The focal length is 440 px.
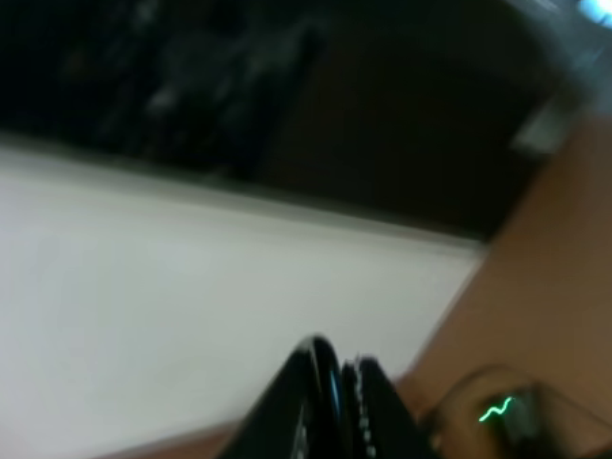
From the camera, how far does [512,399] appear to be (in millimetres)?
430

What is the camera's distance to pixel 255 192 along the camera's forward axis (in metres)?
0.536

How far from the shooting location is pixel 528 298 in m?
0.937

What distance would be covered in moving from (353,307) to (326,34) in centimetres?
47.1

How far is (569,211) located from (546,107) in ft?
0.734

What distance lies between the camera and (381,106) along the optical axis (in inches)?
23.19

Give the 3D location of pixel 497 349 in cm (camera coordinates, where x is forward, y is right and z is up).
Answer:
(97.1, 43.3, -27.2)

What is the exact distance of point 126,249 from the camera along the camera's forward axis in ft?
1.477

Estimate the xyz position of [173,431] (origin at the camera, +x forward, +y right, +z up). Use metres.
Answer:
(0.663, -0.195, -0.297)

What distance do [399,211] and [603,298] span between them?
18.70 inches

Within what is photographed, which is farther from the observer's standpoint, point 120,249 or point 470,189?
point 470,189

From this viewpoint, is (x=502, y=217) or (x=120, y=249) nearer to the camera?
(x=120, y=249)

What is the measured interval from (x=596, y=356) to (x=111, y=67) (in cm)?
95.1

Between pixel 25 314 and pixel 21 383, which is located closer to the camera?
pixel 25 314

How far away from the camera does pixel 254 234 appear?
21.58 inches

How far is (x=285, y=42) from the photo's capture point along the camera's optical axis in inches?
18.03

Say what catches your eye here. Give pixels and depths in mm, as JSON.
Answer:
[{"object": "white wall", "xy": [102, 253], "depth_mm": 436}]

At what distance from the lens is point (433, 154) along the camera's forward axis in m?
0.712
